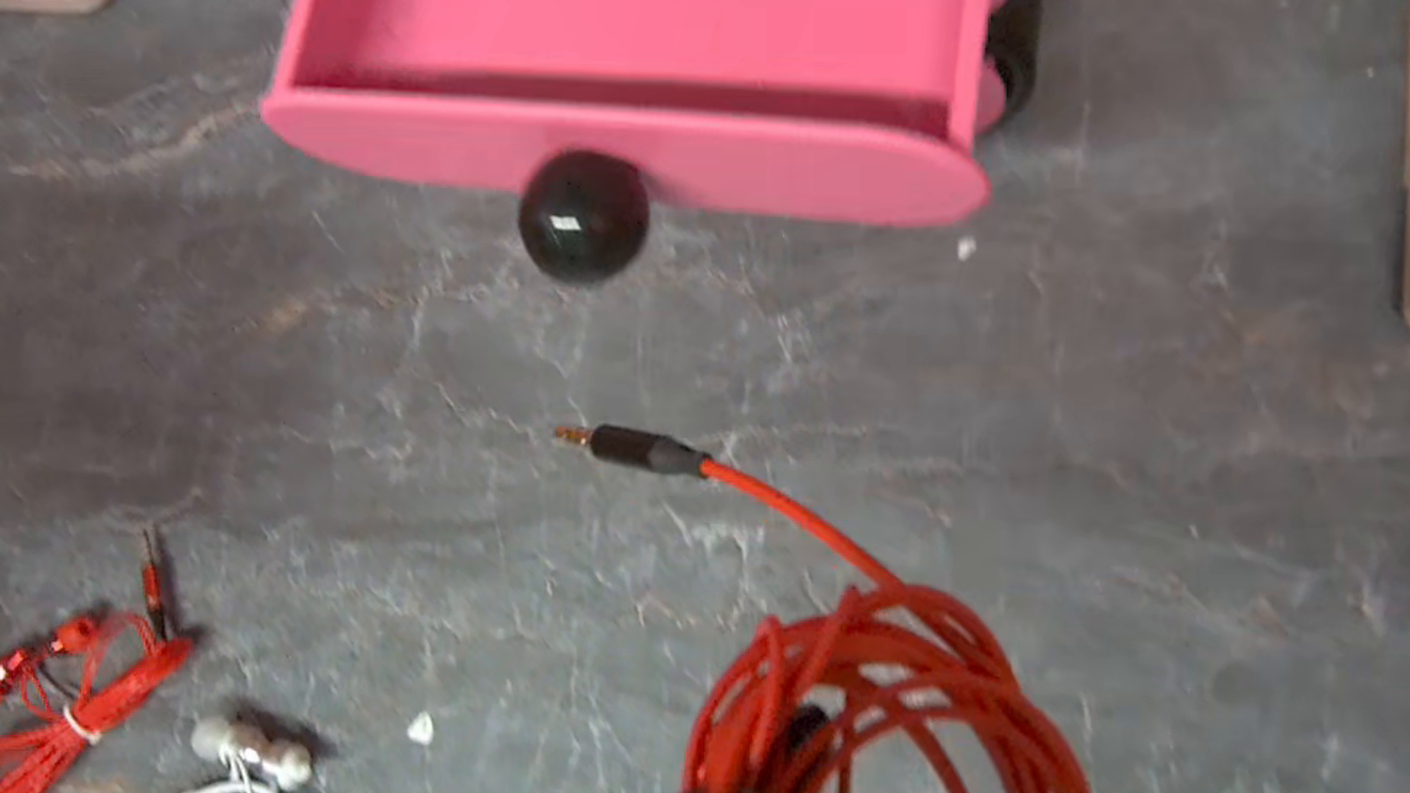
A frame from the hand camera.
Input: Set the gripper width for the black knob: how wide is it? In inches, please. Digits only.
Output: 1.1
Input: The black knob is how far from the camera? In inches, please. Digits only.
Output: 8.6
